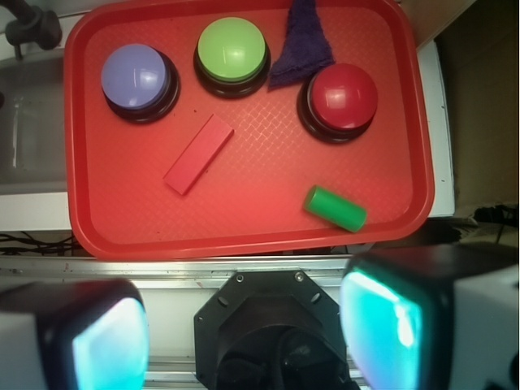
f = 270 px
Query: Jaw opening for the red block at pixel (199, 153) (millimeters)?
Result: 29 millimeters
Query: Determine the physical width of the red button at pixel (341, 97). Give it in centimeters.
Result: 7.1 centimeters
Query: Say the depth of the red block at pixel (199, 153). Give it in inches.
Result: 11.3 inches
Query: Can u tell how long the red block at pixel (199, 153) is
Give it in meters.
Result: 0.091 meters
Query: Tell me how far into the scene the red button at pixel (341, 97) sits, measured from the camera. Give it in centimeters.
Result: 26.3 centimeters
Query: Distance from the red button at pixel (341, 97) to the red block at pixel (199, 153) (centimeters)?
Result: 15.6 centimeters
